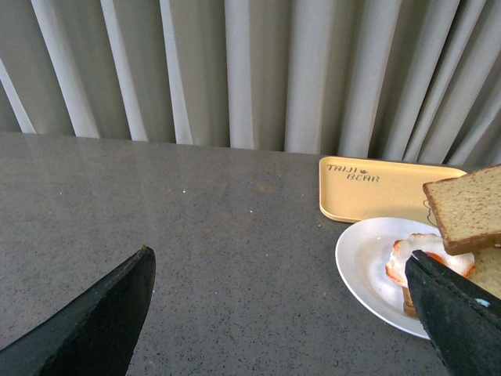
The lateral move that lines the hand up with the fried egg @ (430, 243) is 22 cm right.
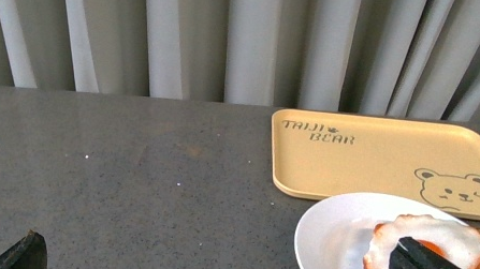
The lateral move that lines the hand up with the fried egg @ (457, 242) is 24 cm right.
